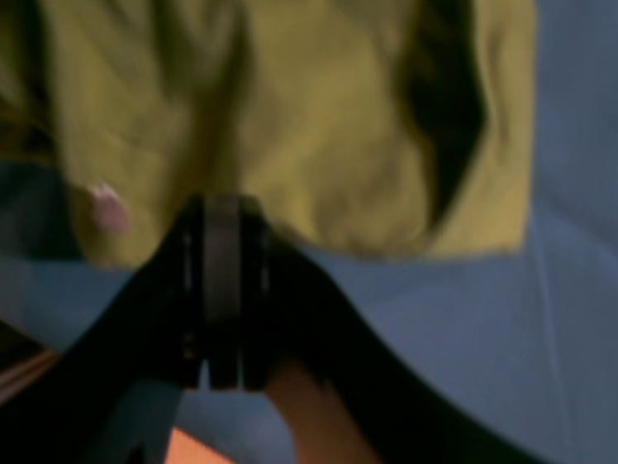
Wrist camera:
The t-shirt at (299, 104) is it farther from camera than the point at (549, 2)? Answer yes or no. No.
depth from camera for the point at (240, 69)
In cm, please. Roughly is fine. 14cm.
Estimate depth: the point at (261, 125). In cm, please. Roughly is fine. 15cm.
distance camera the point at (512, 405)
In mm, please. 204mm.
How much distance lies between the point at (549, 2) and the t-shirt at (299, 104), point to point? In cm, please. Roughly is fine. 14cm.
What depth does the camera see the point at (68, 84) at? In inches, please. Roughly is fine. 5in.
